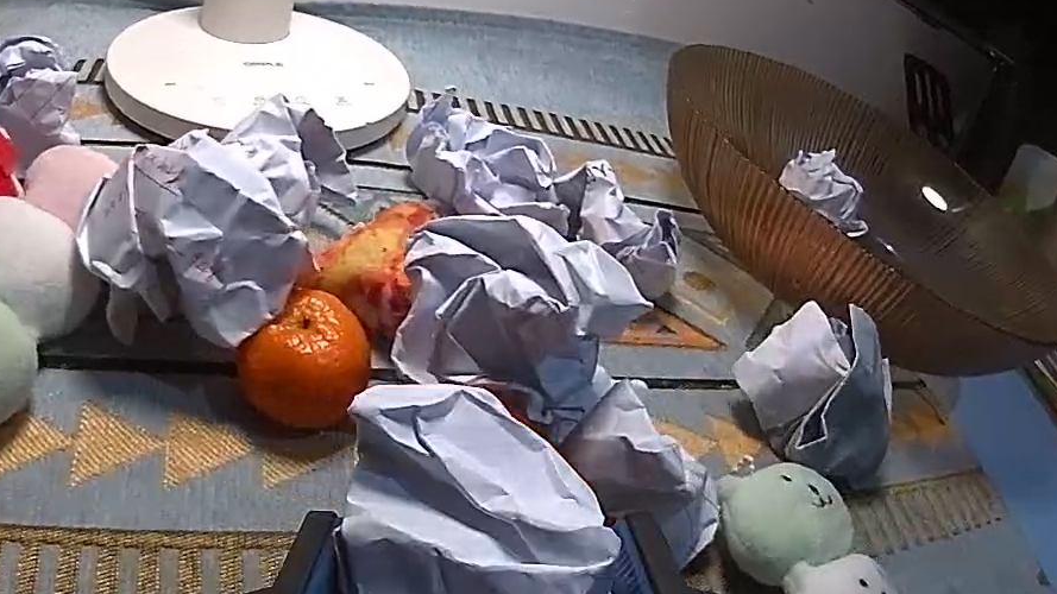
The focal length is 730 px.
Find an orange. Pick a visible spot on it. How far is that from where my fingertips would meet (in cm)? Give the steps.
Where the fingertips would meet: at (473, 533), depth ≈ 13.1 cm
Orange: at (307, 361), depth ≈ 19.1 cm
Ahead = object depth - fingertip depth = 19.1 - 13.1 = 6.0 cm
Right of the fingertips ≈ -4.4 cm
Down from the fingertips ≈ -3.0 cm
Straight-line distance = √(ahead² + right² + down²) = √(6.0² + (-4.4)² + (-3.0)²) = 8.0 cm
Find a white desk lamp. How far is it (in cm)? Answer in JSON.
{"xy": [195, 67], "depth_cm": 31.4}
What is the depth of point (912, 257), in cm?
41.8
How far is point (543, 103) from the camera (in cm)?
43.3
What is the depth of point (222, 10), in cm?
33.4
